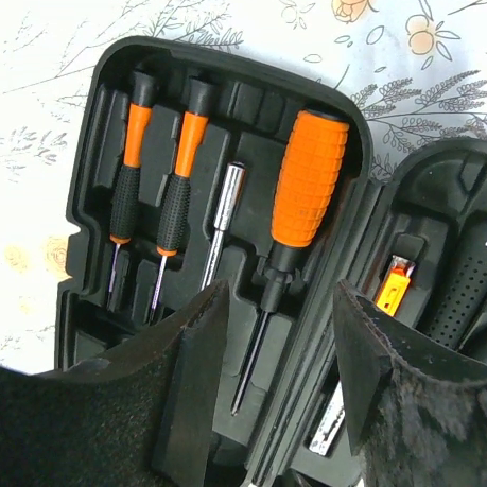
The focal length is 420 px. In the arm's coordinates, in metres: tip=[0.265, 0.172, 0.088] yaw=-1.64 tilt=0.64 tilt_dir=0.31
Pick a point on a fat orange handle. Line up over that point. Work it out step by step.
Fat orange handle: at (312, 162)
Going straight down, the gripper lands at: (312, 244)
Offset right in the image ≈ 0.001 m
Offset up in the image ≈ 0.039 m
Image right, in the arm's axes = (cos(yaw), sin(yaw)) = (cos(-1.64), sin(-1.64)) = (-0.069, -0.998)
Image up, in the arm's axes = (-sin(yaw), cos(yaw)) = (0.998, -0.069)
Move = offset right × image right + offset up × image up = 0.001 × (-0.069, -0.998) + 0.039 × (0.998, -0.069) = (0.039, -0.004) m
Goal = tip + move = (0.265, 0.172) + (0.039, -0.004) = (0.304, 0.168) m
Length of the move = √(0.039² + (-0.004)²) = 0.039 m
Lined up before the move (within 0.02 m)? 0.039 ≥ 0.02, so no
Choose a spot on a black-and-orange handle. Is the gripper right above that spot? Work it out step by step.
Black-and-orange handle: at (201, 99)
Going straight down, the gripper lands at: (312, 244)
Offset right in the image ≈ -0.055 m
Offset up in the image ≈ 0.067 m
Image right, in the arm's axes = (cos(yaw), sin(yaw)) = (cos(-1.64), sin(-1.64)) = (-0.069, -0.998)
Image up, in the arm's axes = (-sin(yaw), cos(yaw)) = (0.998, -0.069)
Move = offset right × image right + offset up × image up = -0.055 × (-0.069, -0.998) + 0.067 × (0.998, -0.069) = (0.071, 0.050) m
Goal = tip + move = (0.265, 0.172) + (0.071, 0.050) = (0.336, 0.222) m
Length of the move = √(0.071² + 0.050²) = 0.087 m
Lined up (within 0.02 m)? 0.087 ≥ 0.02, so no
